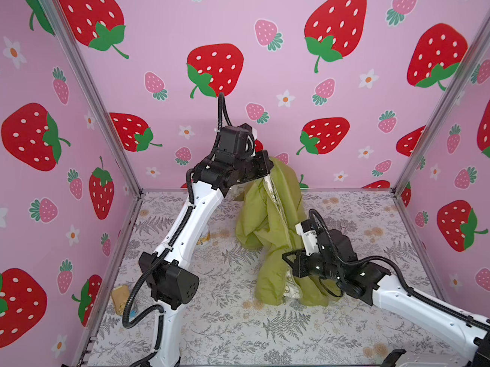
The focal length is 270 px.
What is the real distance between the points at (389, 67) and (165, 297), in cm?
95.3
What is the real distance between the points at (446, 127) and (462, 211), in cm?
31.0
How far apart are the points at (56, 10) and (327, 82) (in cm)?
80.4
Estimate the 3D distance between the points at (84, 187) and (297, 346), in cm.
84.4
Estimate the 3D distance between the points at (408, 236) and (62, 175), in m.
1.229
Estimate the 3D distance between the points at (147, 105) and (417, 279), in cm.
112.9
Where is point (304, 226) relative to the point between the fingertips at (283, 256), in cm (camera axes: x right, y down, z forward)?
4.8, -9.2, -7.5
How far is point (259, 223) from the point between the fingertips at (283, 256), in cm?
14.5
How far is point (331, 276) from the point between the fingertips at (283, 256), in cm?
17.9
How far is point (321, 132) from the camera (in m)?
1.064
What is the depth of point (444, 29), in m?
0.806
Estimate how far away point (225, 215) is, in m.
1.156
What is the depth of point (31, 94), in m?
0.773
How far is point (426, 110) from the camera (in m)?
0.986
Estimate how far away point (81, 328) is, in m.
0.884
